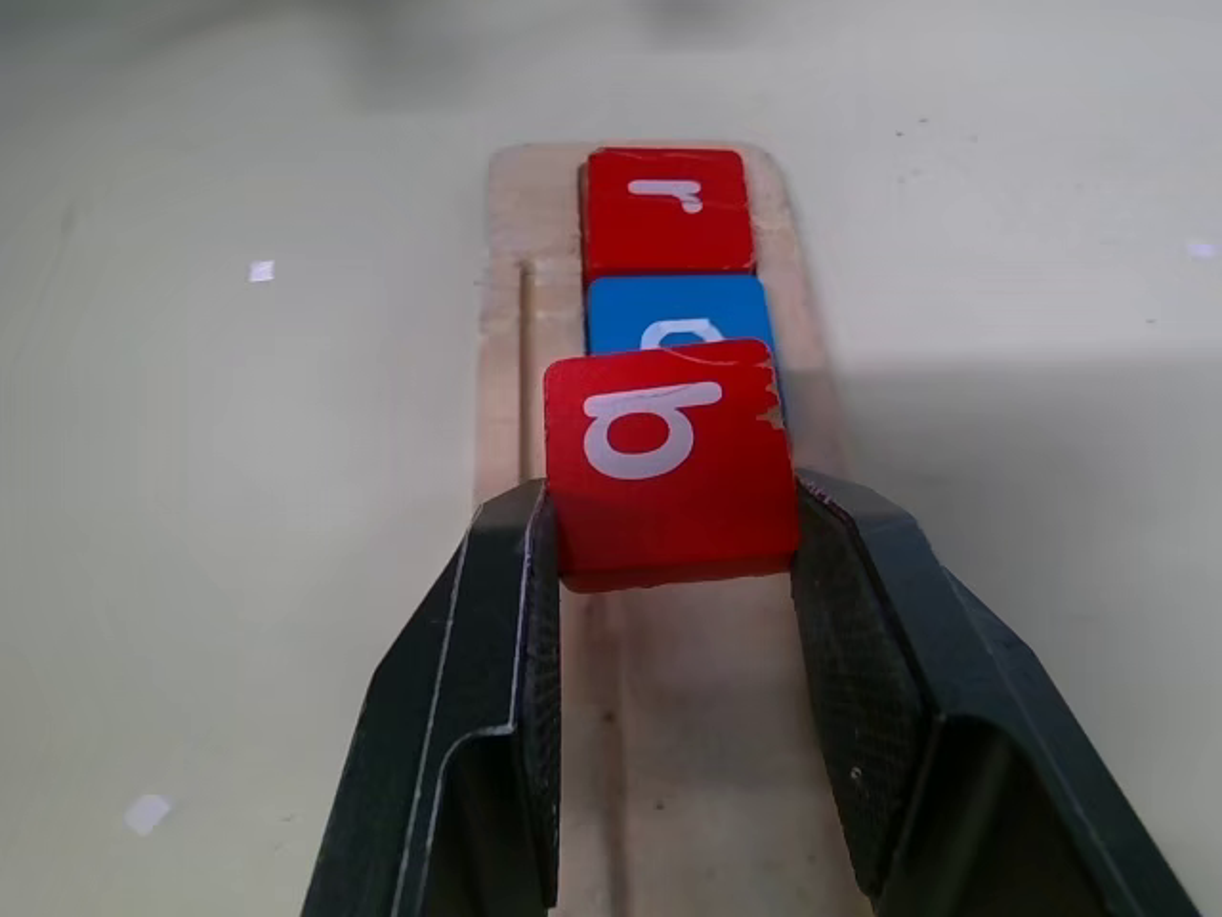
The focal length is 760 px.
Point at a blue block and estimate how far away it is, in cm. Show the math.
Pixel: (634, 314)
Edge pixels: (589, 319), (768, 319)
Size in pixels = 768 − 589 = 179 px
Real size ≈ 3.1 cm
Distance from the camera = focal length × real size ÷ size in pixels = 760 × 3.1 ÷ 179 = 13.2 cm
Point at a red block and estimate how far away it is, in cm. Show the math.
Pixel: (669, 447)
Edge pixels: (549, 479), (786, 452)
Size in pixels = √((786 − 549)² + (479 − 452)²) = 239 px
Real size ≈ 3.0 cm
Distance from the camera = focal length × real size ÷ size in pixels = 760 × 3.0 ÷ 239 = 9.5 cm
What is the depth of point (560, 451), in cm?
9.8
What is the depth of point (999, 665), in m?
0.061
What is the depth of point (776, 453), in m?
0.096
